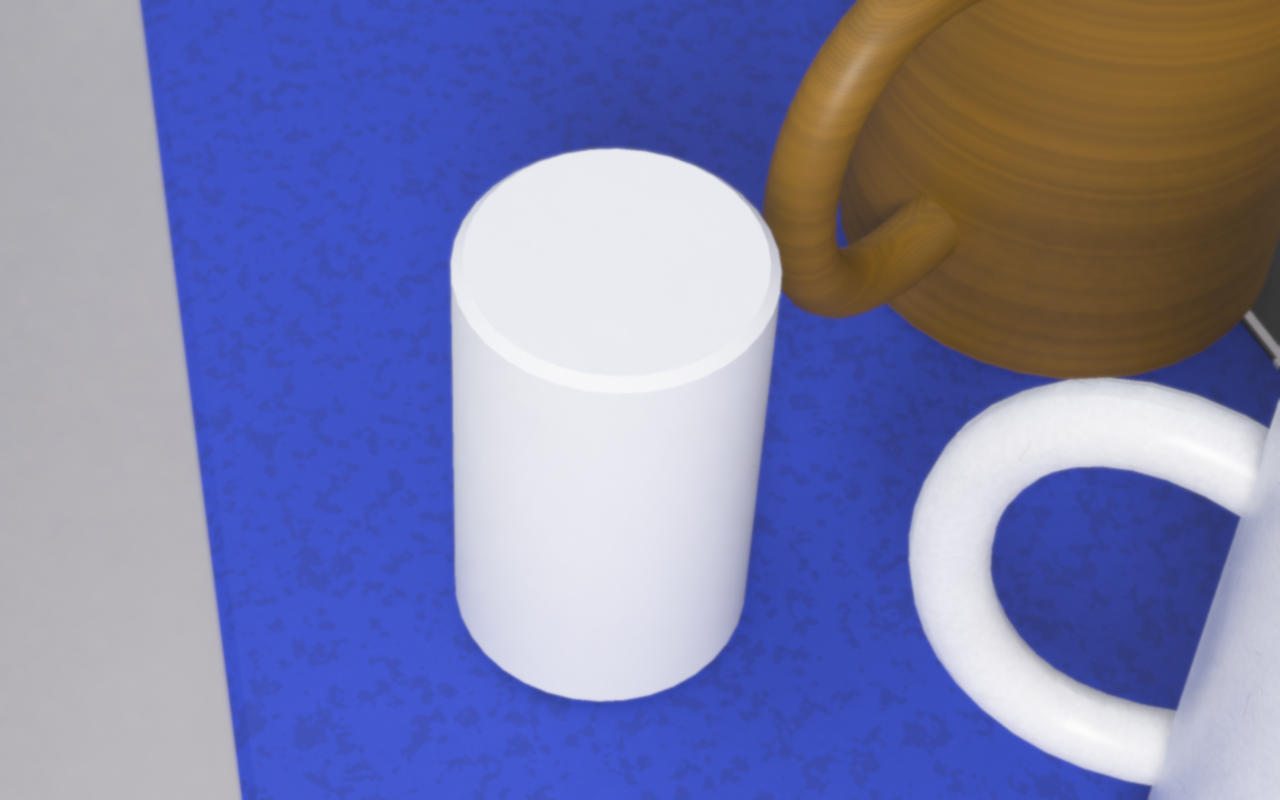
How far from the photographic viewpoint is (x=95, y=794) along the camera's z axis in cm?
113.5

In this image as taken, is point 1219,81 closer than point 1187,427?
No

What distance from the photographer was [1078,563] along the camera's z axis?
0.411 metres

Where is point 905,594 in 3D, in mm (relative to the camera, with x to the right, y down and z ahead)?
(37, 27, 407)

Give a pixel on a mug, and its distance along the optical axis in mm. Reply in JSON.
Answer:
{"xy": [1037, 176], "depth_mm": 402}

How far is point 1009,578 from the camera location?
40.9 centimetres

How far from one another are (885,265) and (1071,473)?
4.3 cm

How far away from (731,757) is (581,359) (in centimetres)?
7.2

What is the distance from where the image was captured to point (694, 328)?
346mm

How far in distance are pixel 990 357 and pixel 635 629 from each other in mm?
84

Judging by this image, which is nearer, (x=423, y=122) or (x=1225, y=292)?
(x=1225, y=292)

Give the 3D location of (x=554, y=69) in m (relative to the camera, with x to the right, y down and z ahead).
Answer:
(-0.014, -0.054, 0.472)

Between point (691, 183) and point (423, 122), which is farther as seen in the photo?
point (423, 122)

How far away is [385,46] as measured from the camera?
0.474 metres

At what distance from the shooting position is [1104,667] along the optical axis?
1.312ft

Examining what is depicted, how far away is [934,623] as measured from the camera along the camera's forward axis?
0.353 metres

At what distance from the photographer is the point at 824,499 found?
1.368ft

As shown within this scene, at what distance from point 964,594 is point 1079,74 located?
0.261 feet
